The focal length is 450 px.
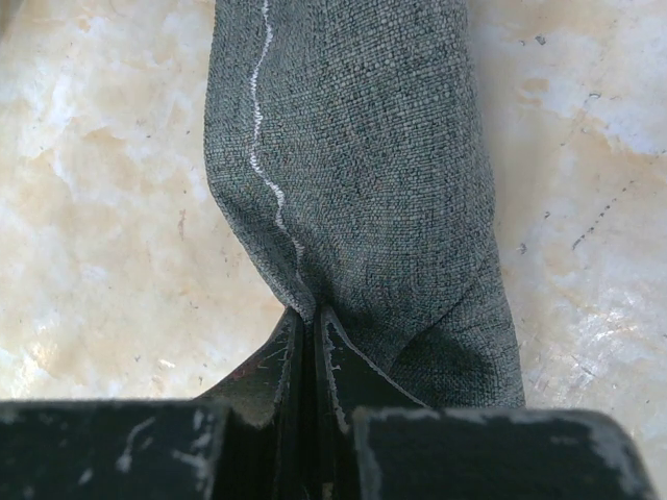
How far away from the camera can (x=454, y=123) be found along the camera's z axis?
113mm

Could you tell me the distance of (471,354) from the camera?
0.404 feet

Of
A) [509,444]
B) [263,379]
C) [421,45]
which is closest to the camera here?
[509,444]

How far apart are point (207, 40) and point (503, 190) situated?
0.117 meters

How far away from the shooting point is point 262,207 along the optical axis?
133 millimetres

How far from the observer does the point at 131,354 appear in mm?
184

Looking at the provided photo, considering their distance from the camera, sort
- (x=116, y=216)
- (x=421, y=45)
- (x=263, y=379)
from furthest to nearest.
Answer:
(x=116, y=216)
(x=421, y=45)
(x=263, y=379)

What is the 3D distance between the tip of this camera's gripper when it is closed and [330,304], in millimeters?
15

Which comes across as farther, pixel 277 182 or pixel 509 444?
pixel 277 182

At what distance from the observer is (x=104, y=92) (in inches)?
7.07

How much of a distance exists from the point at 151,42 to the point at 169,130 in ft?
0.115

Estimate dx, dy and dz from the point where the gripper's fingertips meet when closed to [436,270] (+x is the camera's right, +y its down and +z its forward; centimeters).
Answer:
(3.4, -1.6, -2.9)

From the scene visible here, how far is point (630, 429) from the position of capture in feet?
0.428

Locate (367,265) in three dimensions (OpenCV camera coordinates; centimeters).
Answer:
(0.9, 0.4, 12.5)

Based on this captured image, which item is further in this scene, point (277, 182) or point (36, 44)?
point (36, 44)

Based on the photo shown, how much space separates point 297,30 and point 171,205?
86 mm

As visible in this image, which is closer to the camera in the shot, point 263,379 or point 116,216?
point 263,379

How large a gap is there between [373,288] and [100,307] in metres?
0.127

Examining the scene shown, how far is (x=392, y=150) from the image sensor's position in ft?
0.380

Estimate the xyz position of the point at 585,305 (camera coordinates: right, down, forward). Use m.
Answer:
(0.073, 0.016, 0.132)

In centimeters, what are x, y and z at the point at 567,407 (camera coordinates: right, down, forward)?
(7.0, 4.7, 13.5)

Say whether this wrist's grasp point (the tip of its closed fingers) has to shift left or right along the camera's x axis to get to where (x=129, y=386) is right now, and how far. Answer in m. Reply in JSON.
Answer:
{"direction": "left", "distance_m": 0.078}

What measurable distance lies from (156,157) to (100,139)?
2.9 cm

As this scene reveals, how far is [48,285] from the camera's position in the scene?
196 millimetres

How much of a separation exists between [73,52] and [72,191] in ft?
0.187

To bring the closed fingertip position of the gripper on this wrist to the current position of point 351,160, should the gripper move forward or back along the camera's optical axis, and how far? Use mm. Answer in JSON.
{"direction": "back", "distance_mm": 29}

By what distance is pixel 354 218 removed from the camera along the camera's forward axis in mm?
124
